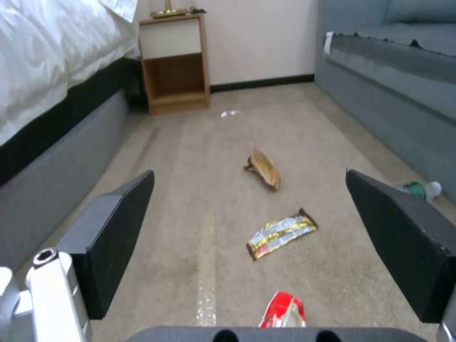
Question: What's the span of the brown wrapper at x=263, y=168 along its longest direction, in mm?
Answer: 151mm

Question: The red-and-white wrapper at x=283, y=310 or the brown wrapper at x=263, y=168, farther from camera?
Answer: The brown wrapper

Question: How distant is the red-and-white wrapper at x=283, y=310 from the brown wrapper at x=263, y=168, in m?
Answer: 0.457m

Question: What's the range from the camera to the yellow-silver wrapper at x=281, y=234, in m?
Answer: 0.656m

